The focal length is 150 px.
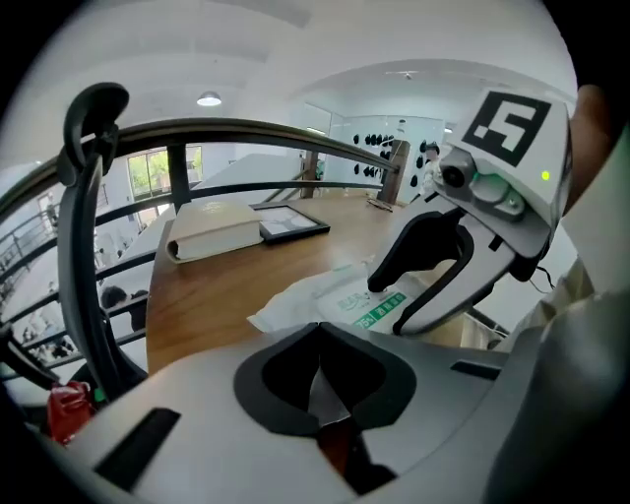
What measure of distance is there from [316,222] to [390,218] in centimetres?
33.6

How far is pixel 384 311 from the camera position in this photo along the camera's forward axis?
0.124 m

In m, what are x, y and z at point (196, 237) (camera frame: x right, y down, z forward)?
(-0.181, -0.020, 0.190)

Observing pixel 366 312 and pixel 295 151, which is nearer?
pixel 366 312

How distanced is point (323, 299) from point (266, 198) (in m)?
2.201

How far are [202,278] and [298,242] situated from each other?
0.175 metres

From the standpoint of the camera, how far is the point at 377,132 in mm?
2744

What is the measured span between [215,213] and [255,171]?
187.4cm

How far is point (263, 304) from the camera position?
158mm

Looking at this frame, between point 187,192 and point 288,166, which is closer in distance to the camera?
point 187,192

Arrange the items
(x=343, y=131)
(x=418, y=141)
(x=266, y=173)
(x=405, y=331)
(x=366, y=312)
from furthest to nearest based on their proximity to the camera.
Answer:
(x=343, y=131)
(x=418, y=141)
(x=266, y=173)
(x=366, y=312)
(x=405, y=331)

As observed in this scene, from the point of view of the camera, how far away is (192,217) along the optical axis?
0.236 metres

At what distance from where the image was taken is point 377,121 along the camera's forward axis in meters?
2.638

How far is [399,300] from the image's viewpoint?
0.137 meters

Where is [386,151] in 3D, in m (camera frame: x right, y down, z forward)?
(1.566, -2.229, 2.778)

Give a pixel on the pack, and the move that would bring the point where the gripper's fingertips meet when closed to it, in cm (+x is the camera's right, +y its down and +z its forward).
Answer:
(316, 296), offset (-0.8, -1.1, 2.4)

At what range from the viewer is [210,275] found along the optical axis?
0.182m

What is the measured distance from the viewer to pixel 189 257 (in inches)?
7.66
